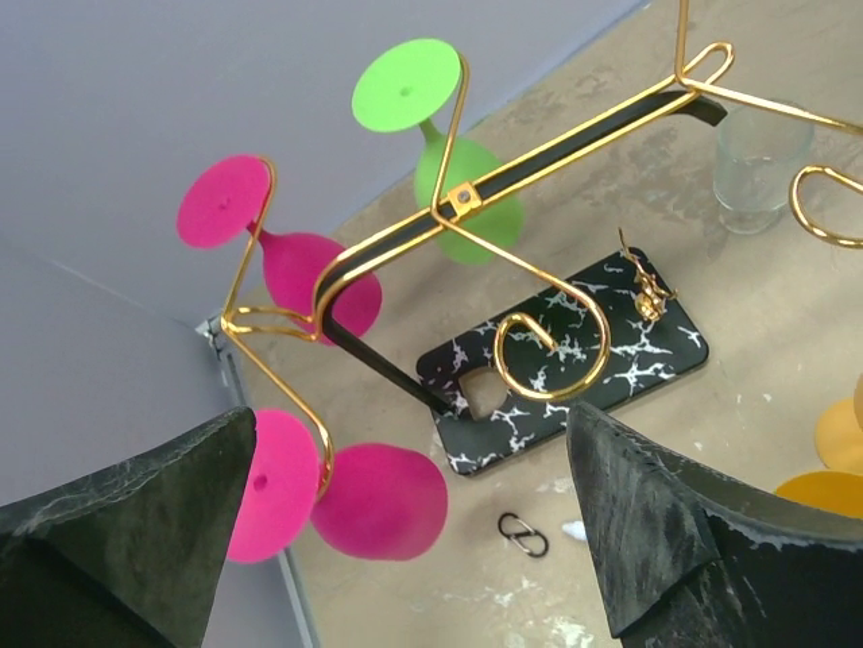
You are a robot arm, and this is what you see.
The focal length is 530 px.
**Question:** Depth of the green goblet from the viewer?
**Answer:** It's about 337 mm away.

